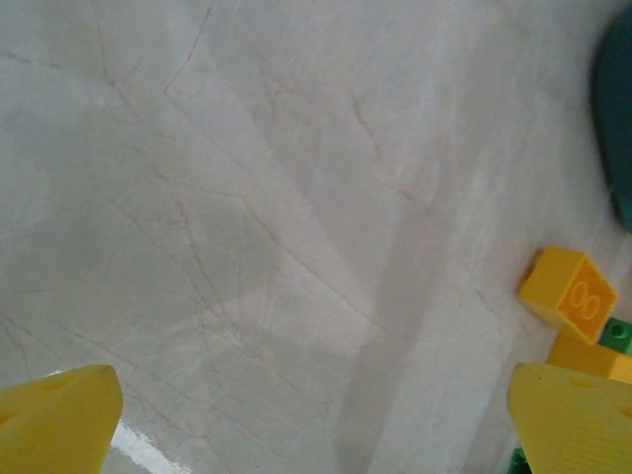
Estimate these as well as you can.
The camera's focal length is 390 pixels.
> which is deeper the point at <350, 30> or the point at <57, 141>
The point at <350, 30>, I'd say.
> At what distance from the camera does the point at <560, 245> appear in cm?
The point at <560, 245> sits about 21.2 centimeters away.
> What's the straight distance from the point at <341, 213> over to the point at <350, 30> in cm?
They're about 6.4 centimeters apart.
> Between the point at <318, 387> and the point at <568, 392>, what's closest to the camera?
the point at <568, 392>
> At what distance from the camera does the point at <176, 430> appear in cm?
That's 13.1 centimeters.
